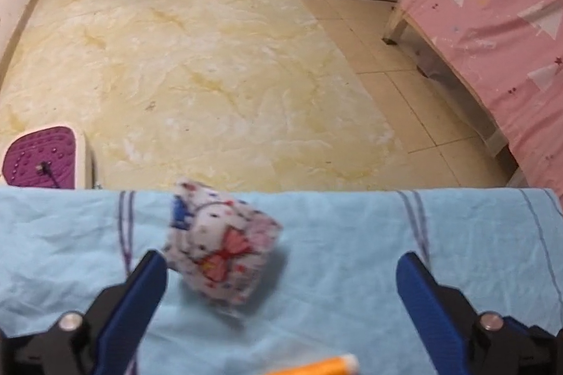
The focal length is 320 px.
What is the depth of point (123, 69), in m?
1.27
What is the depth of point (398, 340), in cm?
17.8
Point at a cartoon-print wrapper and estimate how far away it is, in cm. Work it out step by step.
Pixel: (223, 249)
Edge pixels: (194, 291), (233, 198)
Size in the image = √((233 − 194)² + (291 − 198)²) = 101 px
True size ≈ 5.4 cm
Distance from the camera = focal length × true size ÷ size in the image = 320 × 5.4 ÷ 101 = 17.1 cm
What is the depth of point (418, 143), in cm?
135.7
